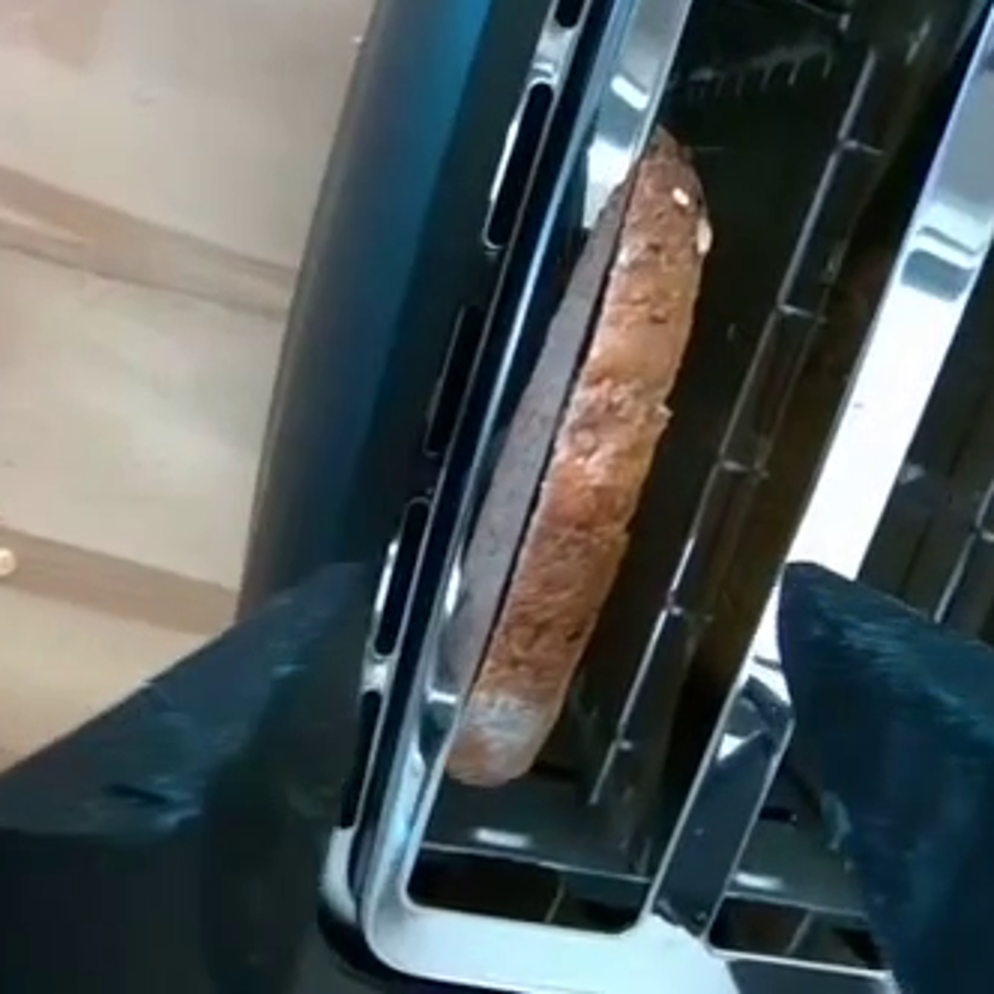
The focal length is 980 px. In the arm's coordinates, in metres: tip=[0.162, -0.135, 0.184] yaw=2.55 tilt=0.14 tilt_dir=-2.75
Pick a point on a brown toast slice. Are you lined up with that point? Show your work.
Brown toast slice: at (591, 456)
Where the gripper would land: (598, 619)
Error right in the picture ≈ -0.001 m
Error up in the picture ≈ 0.018 m
Picture right, in the arm's axes = (cos(yaw), sin(yaw)) = (cos(2.55), sin(2.55)) = (-0.830, 0.558)
Picture up, in the arm's axes = (-sin(yaw), cos(yaw)) = (-0.558, -0.830)
Move = error right × picture right + error up × picture up = -0.001 × (-0.830, 0.558) + 0.018 × (-0.558, -0.830) = (-0.009, -0.015) m
Goal = tip + move = (0.162, -0.135) + (-0.009, -0.015) = (0.153, -0.150) m
Length of the move = √((-0.009)² + (-0.015)²) = 0.017 m
Lined up (within 0.02 m)? 0.017 < 0.02, so yes
